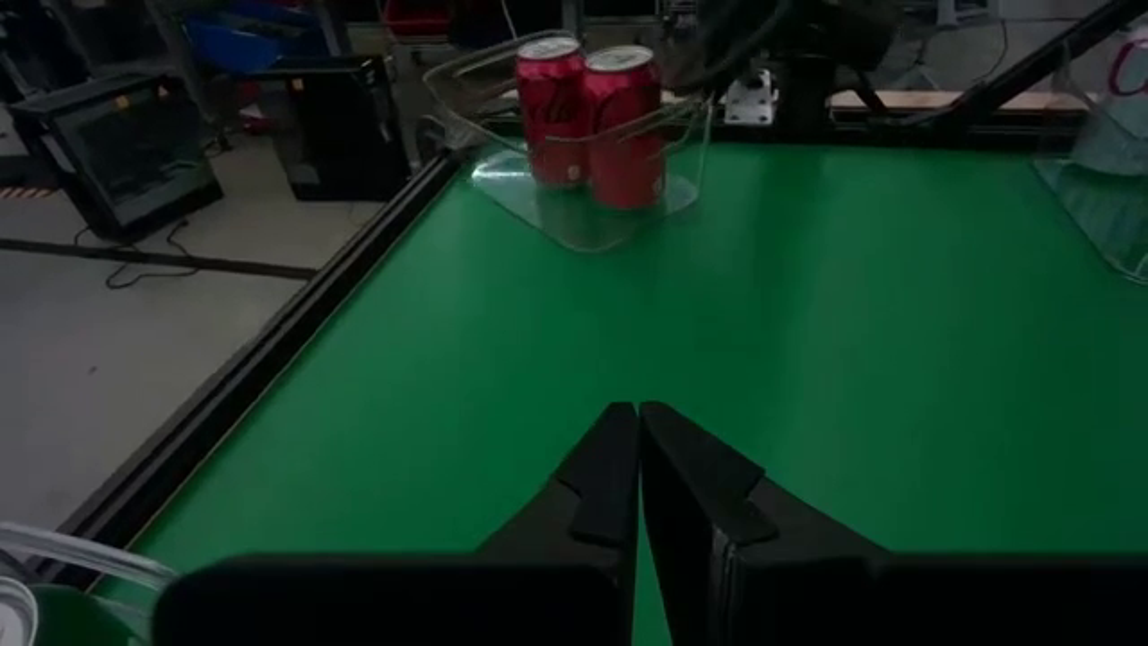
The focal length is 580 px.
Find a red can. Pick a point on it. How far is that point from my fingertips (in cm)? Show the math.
Where the fingertips would meet: at (631, 430), depth ≈ 11.0 cm
Red can: at (551, 63), depth ≈ 44.6 cm
Forward = object depth - fingertip depth = 44.6 - 11.0 = 33.6 cm
Right of the fingertips ≈ -3.0 cm
Down from the fingertips ≈ -22.3 cm
Distance = sqrt(forward^2 + right^2 + down^2) = sqrt(33.6^2 + (-3.0)^2 + (-22.3)^2) = 40.4 cm
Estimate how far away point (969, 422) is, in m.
0.330
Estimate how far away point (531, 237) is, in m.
0.519
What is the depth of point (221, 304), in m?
2.000
